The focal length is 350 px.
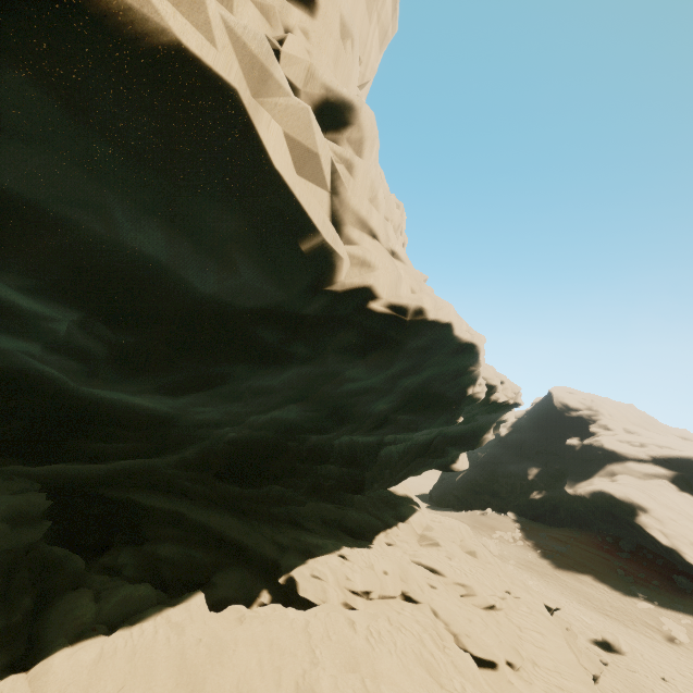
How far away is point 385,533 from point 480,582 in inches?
217

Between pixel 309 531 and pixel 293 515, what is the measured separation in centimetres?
129

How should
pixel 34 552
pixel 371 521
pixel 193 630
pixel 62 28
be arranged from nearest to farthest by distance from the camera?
pixel 62 28
pixel 193 630
pixel 34 552
pixel 371 521

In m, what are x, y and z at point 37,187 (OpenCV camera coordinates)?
(-2.70, -1.39, 3.05)

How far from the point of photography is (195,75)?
2584 mm

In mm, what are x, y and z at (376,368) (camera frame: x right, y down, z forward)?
(631, 456, 7241)

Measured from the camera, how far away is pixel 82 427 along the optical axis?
7.72m

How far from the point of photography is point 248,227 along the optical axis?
4121 millimetres

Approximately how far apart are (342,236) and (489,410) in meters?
13.7

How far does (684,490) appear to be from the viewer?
35.8 metres

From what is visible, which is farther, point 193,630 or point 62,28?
point 193,630

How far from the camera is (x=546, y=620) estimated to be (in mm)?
12666

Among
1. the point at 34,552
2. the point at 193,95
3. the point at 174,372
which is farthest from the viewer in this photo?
the point at 34,552

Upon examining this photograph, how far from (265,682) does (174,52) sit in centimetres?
795

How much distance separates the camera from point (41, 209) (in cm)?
328

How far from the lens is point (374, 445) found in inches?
543

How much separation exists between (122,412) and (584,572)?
40.0 metres

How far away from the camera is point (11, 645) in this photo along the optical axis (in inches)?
204

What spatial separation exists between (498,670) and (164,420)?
11019 millimetres

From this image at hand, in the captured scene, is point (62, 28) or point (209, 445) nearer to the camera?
point (62, 28)

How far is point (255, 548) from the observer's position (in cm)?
1222

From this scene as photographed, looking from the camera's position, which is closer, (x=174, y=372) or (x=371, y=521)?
(x=174, y=372)

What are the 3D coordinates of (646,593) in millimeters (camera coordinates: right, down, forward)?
(24274, 19987, 28087)
